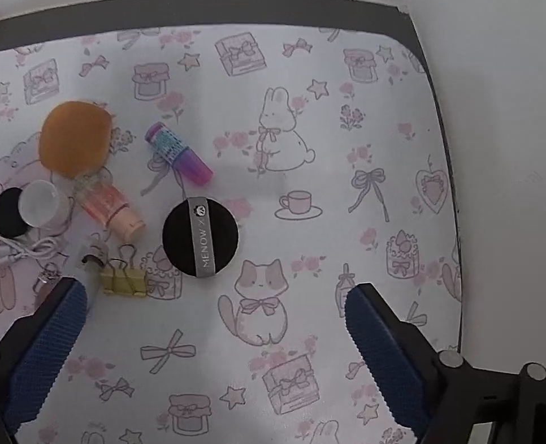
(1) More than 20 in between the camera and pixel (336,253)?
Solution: Nope.
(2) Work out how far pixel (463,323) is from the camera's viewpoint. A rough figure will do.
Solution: Around 0.26 m.
